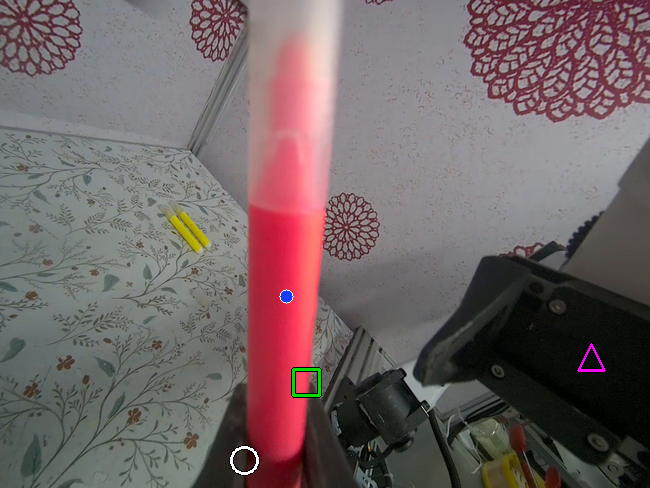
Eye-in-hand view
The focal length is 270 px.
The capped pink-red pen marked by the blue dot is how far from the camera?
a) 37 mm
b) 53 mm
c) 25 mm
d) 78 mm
b) 53 mm
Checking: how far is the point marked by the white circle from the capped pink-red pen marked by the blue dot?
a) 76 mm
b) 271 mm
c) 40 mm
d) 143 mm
c) 40 mm
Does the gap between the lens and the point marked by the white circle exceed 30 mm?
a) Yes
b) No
a) Yes
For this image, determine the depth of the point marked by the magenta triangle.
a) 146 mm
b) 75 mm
a) 146 mm
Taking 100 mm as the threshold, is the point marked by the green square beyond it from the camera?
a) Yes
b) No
b) No
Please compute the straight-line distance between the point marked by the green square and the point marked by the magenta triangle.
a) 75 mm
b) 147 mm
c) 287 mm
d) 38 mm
b) 147 mm
